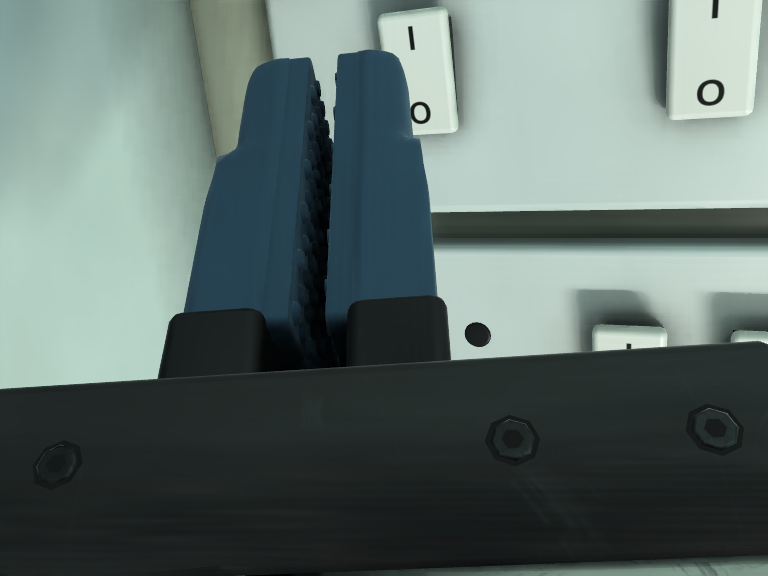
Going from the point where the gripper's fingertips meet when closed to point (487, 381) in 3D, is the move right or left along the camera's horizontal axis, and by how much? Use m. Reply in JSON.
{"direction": "right", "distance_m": 0.018}

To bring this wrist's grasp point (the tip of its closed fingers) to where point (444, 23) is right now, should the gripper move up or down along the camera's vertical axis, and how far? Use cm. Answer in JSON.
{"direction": "up", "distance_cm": 4.4}

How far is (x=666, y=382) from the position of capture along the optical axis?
65 mm

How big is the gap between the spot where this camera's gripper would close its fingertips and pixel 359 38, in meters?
0.090

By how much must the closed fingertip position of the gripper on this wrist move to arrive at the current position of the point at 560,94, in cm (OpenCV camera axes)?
(5.6, -2.6, 6.2)

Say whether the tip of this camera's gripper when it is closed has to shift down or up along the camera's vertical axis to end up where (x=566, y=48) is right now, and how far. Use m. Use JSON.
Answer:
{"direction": "up", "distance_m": 0.037}

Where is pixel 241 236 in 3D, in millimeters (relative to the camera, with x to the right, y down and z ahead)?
(-18, -7, 90)

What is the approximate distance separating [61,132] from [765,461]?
18.3 cm

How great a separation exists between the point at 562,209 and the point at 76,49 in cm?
14.2

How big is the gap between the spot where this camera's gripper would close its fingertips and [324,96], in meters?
0.093

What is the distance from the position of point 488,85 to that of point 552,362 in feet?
0.474

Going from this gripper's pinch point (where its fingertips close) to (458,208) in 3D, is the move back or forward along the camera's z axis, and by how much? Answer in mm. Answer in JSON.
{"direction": "forward", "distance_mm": 84}

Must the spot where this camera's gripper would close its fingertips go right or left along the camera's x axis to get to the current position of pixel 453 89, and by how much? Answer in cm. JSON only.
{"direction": "right", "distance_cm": 2.7}

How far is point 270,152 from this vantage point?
0.099m

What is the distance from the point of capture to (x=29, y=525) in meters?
0.064

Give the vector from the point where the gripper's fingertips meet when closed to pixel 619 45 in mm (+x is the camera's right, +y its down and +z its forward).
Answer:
(69, -36, 53)

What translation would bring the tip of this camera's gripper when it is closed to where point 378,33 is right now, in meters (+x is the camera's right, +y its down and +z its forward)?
(0.006, -0.047, 0.074)

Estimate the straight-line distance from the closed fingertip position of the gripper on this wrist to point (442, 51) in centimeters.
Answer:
7.5

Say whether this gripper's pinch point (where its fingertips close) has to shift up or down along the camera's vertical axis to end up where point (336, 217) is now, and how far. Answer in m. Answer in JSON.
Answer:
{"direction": "down", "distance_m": 0.018}

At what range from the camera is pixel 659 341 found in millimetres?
193
